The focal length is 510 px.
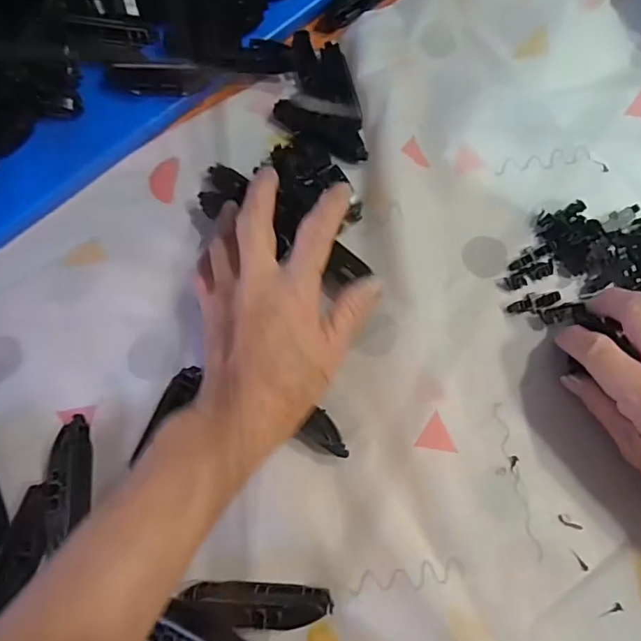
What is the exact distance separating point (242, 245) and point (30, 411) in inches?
7.37

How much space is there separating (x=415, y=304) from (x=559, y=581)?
18.4cm

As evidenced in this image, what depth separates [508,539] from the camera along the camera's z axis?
0.303 meters

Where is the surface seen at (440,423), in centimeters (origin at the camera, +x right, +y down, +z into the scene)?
(7.6, 6.5, 32.1)

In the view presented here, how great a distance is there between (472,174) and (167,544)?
308 millimetres

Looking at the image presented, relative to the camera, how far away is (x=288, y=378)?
0.275 metres

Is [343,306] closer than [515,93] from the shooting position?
Yes

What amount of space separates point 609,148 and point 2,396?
0.461 metres

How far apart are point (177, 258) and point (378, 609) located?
0.855ft

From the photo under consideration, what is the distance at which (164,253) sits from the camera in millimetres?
372

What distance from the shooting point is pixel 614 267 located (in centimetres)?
33.7

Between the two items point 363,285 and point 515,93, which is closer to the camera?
point 363,285

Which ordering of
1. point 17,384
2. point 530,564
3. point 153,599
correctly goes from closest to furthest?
point 153,599 → point 530,564 → point 17,384

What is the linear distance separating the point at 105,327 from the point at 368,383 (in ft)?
0.611

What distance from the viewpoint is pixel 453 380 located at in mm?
329

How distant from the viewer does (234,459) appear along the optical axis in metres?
0.259

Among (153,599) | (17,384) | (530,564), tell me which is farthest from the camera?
(17,384)

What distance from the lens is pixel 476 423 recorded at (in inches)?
12.72

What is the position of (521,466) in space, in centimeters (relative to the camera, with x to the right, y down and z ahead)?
(12.6, 9.1, 31.6)

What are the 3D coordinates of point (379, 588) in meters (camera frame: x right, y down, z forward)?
(0.034, 0.153, 0.298)

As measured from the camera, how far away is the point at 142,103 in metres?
0.385

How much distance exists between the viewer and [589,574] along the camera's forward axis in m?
0.295
